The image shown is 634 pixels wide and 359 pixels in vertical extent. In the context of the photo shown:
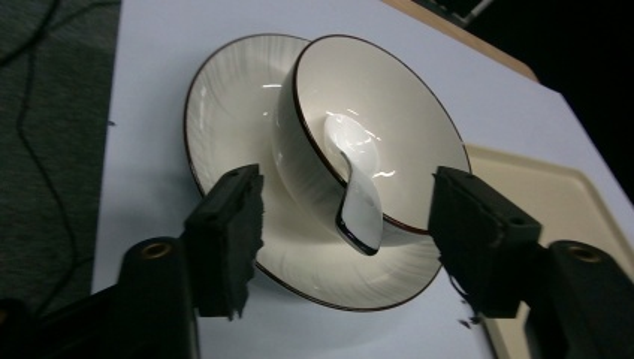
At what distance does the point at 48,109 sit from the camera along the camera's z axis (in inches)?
28.19

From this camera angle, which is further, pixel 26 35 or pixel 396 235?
pixel 26 35

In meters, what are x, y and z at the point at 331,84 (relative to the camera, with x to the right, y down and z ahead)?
(0.009, -0.052, 0.179)

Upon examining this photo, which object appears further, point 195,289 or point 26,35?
point 26,35

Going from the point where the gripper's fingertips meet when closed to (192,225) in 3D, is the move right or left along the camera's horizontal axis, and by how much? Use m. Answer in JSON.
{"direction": "left", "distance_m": 0.038}

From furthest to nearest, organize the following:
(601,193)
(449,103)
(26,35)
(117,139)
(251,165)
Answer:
(26,35) → (601,193) → (449,103) → (117,139) → (251,165)

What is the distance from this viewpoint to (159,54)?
0.189 m

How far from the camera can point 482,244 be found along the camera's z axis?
0.075m

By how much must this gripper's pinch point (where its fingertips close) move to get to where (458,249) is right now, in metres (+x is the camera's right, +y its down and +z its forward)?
(0.027, 0.012, -0.028)

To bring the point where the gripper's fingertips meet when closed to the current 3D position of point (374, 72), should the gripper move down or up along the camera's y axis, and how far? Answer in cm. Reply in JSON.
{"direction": "up", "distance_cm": 6.8}

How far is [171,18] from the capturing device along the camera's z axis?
206mm

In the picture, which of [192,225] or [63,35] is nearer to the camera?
[192,225]

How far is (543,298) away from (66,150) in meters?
0.869

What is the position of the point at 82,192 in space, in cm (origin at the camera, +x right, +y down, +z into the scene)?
(-49.2, 2.8, 67.9)

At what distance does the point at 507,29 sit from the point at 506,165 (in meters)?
1.248

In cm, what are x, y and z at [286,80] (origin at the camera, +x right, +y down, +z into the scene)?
(-1.3, -4.3, 14.1)

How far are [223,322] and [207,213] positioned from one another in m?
0.086

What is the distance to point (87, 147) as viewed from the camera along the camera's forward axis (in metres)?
0.723

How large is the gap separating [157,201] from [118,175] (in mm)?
20

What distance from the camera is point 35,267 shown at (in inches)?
23.02

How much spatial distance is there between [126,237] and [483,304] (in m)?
0.135

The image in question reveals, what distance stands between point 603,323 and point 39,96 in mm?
964

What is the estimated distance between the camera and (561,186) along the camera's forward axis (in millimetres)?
436

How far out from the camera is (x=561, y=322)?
0.188ft

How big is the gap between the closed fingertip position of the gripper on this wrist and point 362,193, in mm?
6

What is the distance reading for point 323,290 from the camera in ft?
0.496

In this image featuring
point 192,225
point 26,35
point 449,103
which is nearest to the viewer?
point 192,225
